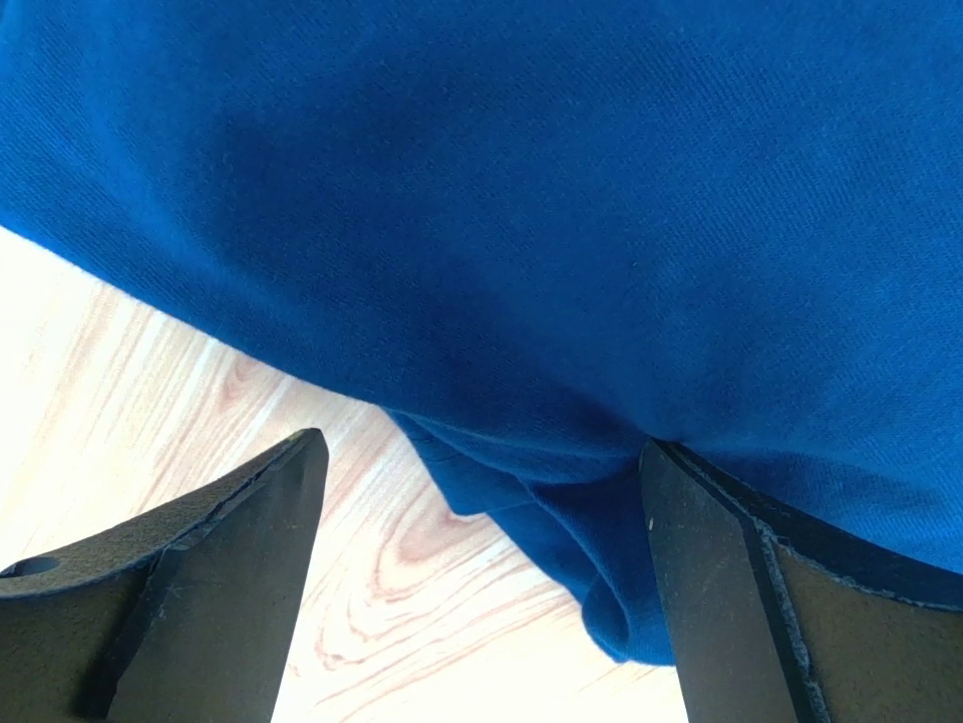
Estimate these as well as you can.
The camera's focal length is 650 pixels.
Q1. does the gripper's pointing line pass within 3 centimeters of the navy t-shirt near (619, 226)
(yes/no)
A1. No.

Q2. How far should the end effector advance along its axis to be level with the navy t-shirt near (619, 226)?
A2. Estimated 24 millimeters.

